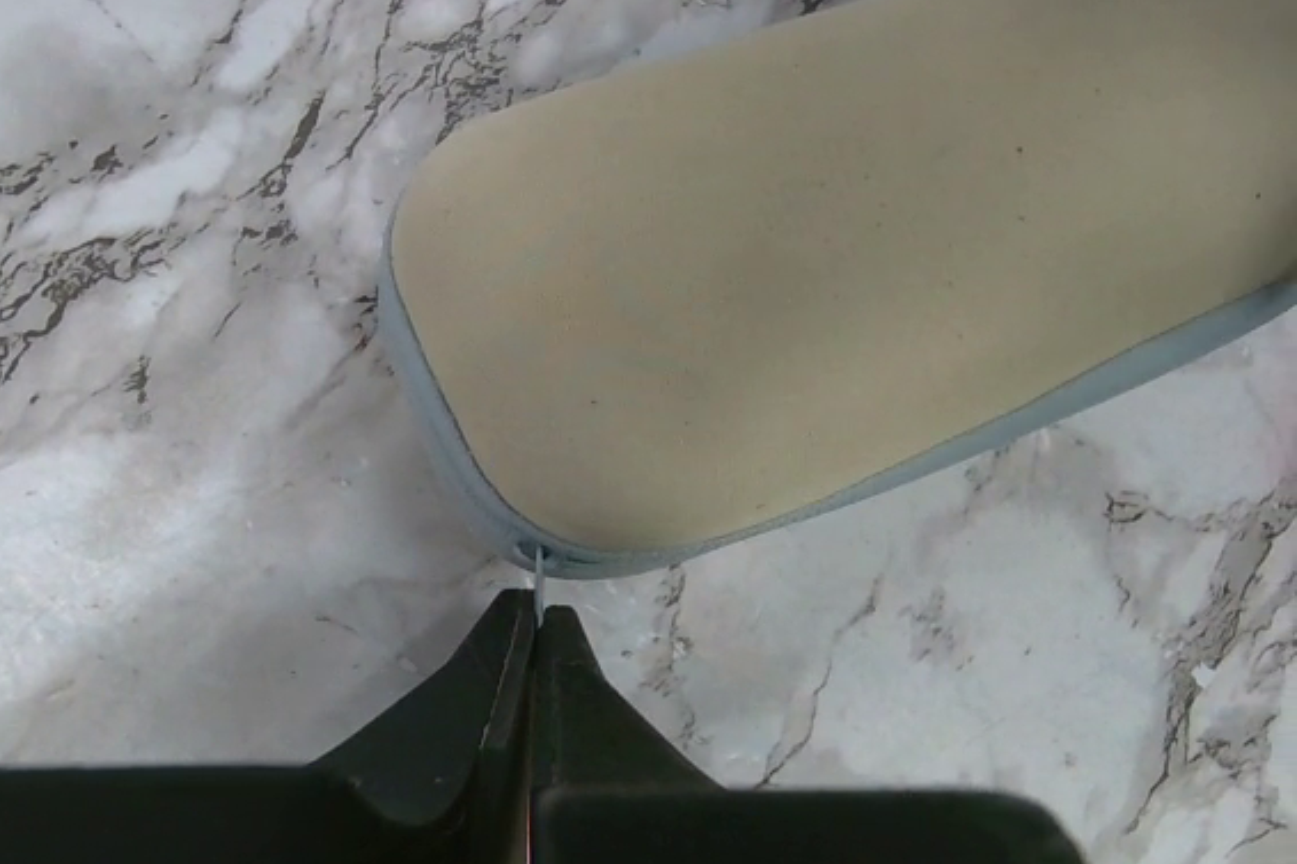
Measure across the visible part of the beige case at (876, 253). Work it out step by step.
True size ≈ 6.7 cm
Opposite edges: (799, 21), (947, 464)
Apparent size = √((947 − 799)² + (464 − 21)²) = 467 px
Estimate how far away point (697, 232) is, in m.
0.115
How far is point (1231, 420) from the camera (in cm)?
22.4
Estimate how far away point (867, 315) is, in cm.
11.6
